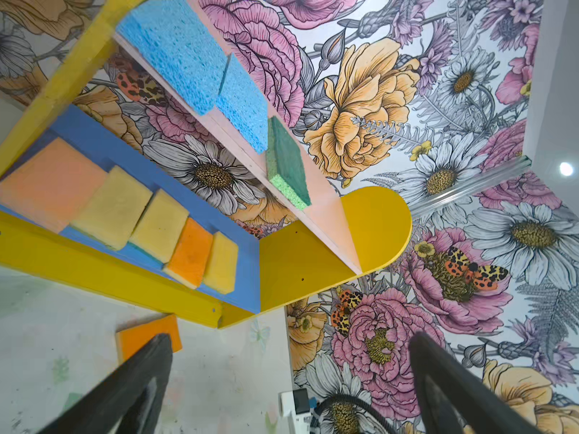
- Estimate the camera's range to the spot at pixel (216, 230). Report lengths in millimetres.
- It's about 578 millimetres away.
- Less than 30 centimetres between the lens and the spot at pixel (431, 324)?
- Nope
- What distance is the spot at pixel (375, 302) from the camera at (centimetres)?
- About 87.4 centimetres from the camera.
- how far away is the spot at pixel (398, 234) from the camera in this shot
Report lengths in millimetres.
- 492 millimetres from the camera.
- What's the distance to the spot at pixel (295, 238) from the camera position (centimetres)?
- 64.7 centimetres.
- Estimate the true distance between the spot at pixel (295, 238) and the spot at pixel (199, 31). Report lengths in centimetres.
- I get 47.3 centimetres.
